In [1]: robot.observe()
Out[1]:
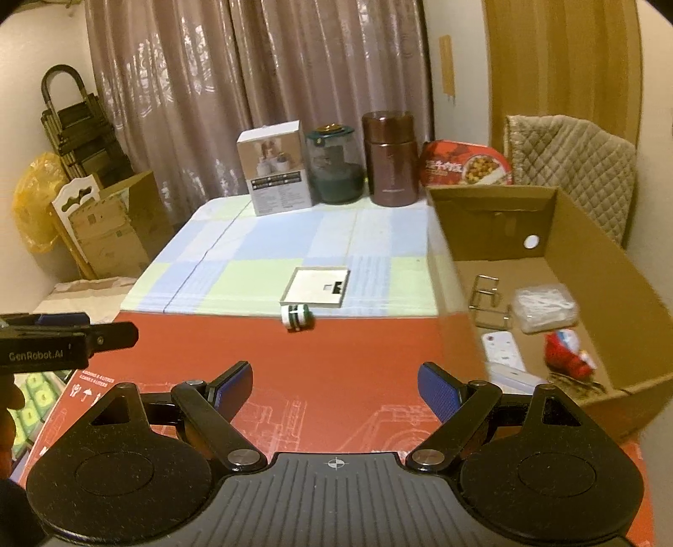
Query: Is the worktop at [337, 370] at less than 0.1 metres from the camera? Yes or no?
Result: no
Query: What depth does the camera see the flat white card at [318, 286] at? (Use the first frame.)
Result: ~0.471 metres
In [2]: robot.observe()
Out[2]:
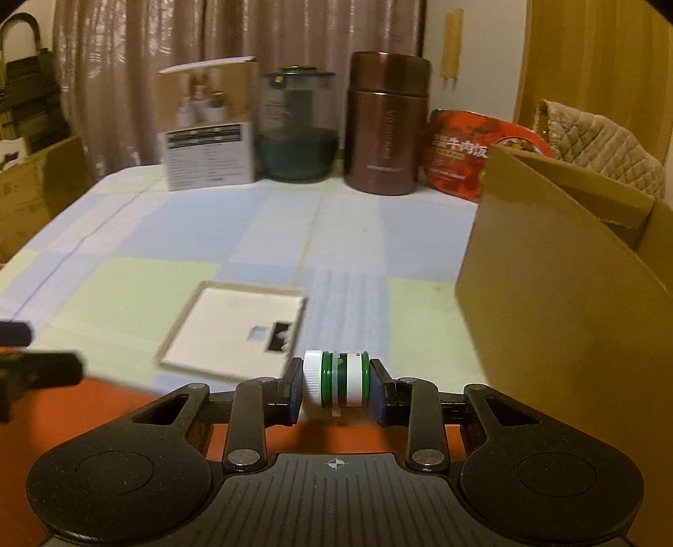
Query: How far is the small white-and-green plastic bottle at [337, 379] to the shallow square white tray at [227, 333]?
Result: ~0.113 metres
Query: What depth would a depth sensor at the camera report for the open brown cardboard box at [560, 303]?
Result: ~0.111 metres
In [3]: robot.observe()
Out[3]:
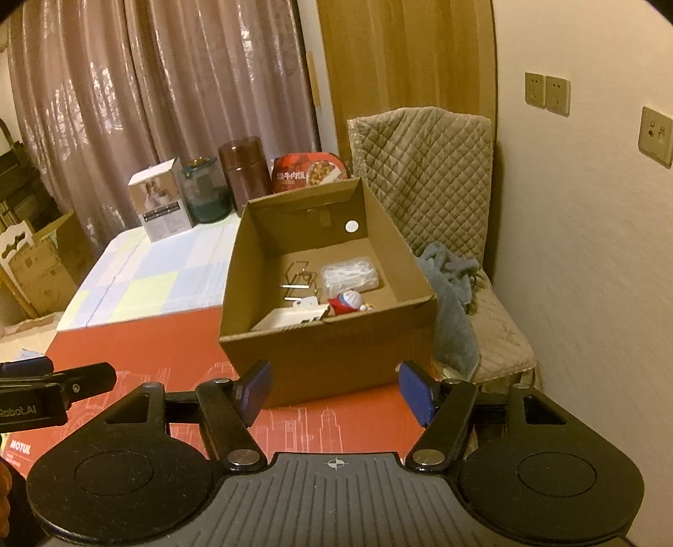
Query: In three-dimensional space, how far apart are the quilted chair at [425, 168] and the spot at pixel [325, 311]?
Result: ~0.568 metres
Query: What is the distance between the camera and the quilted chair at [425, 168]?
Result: ~0.789 metres
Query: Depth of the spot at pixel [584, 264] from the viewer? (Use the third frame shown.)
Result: ~0.571 metres
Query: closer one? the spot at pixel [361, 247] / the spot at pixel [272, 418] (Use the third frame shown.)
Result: the spot at pixel [272, 418]
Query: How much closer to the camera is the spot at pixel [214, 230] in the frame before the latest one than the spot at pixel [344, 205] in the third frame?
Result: 0.244 metres
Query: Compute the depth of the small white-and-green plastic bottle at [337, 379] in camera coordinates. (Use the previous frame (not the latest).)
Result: ~0.123 metres
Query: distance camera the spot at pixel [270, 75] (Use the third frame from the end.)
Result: ~1.209 metres
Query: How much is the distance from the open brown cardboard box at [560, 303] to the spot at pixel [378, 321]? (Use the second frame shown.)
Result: ~0.132 metres
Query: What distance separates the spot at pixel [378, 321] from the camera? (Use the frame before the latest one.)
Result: ~0.224 metres
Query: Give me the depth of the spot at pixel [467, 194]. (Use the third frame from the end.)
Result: ~0.390 metres
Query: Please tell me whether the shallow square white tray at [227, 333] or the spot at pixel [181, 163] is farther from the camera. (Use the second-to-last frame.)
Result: the spot at pixel [181, 163]
